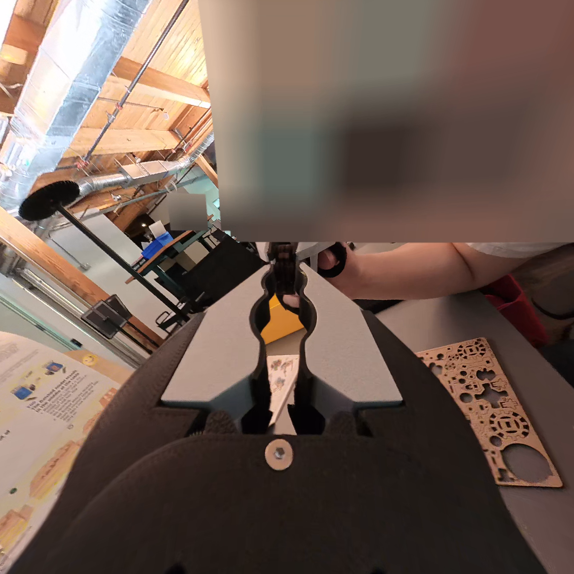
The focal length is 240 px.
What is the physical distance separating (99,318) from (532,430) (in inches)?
112.44

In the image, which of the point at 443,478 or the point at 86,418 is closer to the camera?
the point at 443,478

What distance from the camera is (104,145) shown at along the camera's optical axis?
3879 millimetres

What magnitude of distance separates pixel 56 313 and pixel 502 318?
489.8 cm

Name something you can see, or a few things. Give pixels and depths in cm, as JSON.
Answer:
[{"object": "forearm", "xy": [419, 273], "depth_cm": 33.9}, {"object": "open instruction booklet", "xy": [40, 403], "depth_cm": 39.8}, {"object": "yellow box", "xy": [279, 324], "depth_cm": 64.1}, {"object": "red container", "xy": [512, 304], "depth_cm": 80.2}, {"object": "punched-out wooden parts sheet", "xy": [485, 403], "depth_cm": 26.8}]

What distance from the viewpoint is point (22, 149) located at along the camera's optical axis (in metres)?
2.169

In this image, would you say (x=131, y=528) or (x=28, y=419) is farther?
(x=28, y=419)

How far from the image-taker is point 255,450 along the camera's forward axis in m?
0.051

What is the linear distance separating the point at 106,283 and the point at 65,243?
98.8 cm

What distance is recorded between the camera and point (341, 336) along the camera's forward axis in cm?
8.4

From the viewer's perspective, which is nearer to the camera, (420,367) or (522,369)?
(420,367)

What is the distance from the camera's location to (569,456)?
206 mm

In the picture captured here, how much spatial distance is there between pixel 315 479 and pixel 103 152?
17.518 ft

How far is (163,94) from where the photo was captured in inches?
146.18

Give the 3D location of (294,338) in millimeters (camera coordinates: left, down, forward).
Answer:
(-19, 134, 630)

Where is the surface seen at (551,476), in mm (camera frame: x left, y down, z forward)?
(-223, 160, 203)

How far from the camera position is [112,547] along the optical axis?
0.039 m

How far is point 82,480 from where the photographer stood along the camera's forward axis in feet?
0.164
